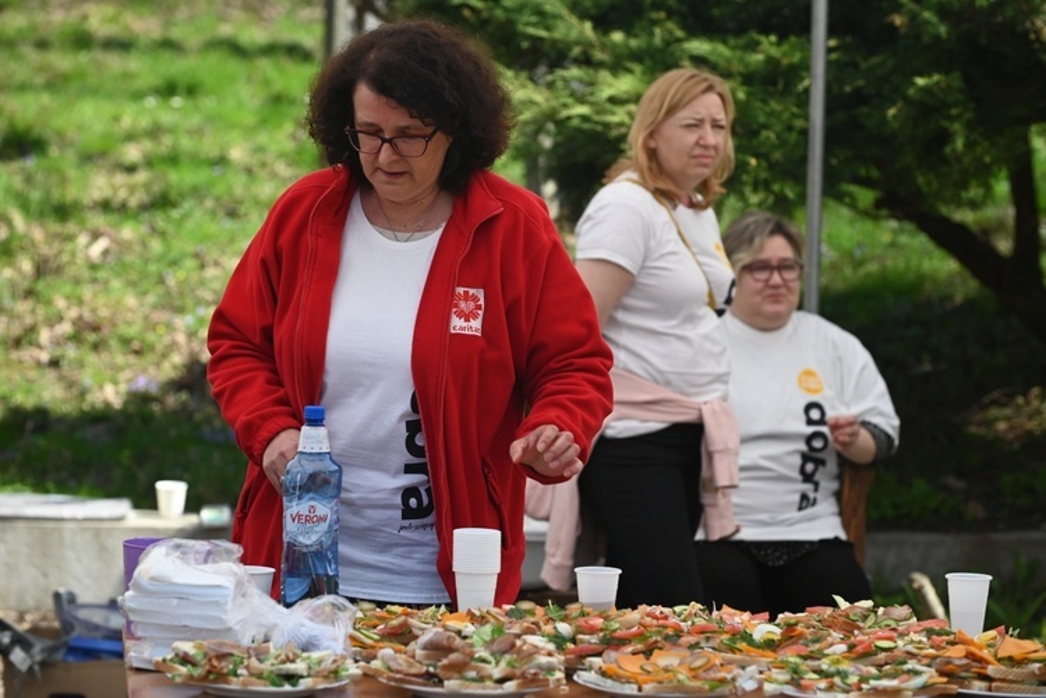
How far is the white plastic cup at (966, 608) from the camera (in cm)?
524.4
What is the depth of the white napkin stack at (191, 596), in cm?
468.2
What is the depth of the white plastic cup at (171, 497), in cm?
1068.6
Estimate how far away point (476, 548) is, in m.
5.142
